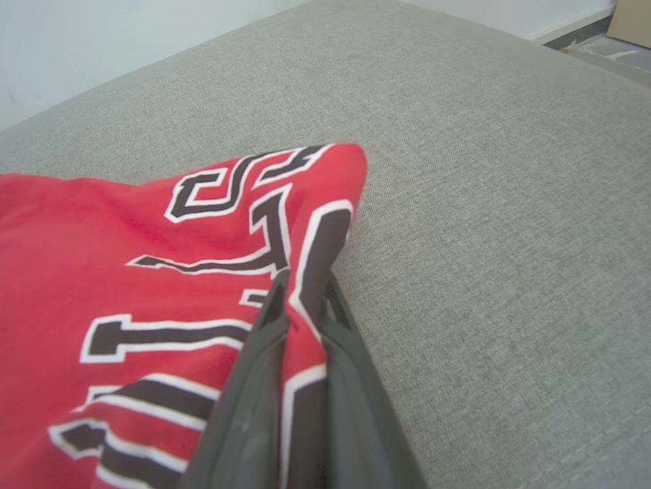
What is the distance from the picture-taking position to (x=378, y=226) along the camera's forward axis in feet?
0.492

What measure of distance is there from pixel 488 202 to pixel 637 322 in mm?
69

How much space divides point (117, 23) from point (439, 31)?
1.469 ft

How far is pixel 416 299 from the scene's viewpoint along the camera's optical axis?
5.07 inches

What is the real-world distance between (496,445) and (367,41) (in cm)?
28.5

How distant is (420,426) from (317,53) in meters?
0.268

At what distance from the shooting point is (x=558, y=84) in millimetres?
200

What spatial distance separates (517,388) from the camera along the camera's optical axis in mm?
105

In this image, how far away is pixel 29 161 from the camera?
236 mm

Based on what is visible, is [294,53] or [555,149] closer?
[555,149]

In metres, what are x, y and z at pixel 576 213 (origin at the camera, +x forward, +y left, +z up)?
(0.142, -0.106, 0.013)

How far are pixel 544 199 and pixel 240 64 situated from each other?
0.250 metres

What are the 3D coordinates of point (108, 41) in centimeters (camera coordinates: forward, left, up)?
(47.3, 30.6, 28.8)

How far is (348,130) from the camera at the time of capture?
19.3cm

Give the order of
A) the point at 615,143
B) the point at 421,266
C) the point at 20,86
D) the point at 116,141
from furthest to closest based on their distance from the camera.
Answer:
1. the point at 20,86
2. the point at 116,141
3. the point at 615,143
4. the point at 421,266

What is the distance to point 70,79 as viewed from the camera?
0.479m

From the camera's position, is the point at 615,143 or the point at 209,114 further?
the point at 209,114

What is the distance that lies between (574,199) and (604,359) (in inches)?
2.84

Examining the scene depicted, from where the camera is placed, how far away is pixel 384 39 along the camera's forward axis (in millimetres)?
273

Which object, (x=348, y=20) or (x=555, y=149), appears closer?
(x=555, y=149)

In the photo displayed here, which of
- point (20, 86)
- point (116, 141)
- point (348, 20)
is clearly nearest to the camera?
point (116, 141)

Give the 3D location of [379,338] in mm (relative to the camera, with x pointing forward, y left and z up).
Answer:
(121, -20, -35)

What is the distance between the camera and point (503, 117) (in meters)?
0.185
